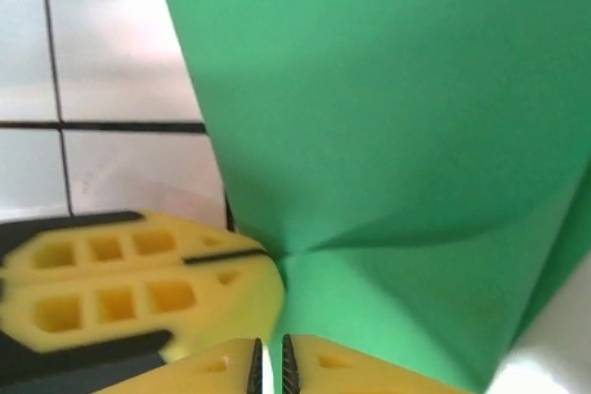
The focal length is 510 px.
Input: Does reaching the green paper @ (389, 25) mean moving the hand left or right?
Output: right
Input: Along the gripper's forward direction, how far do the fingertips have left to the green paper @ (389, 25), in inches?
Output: 1.5 inches
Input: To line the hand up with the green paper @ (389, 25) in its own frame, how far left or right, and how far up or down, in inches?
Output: right by 0.9 inches; up by 2.1 inches
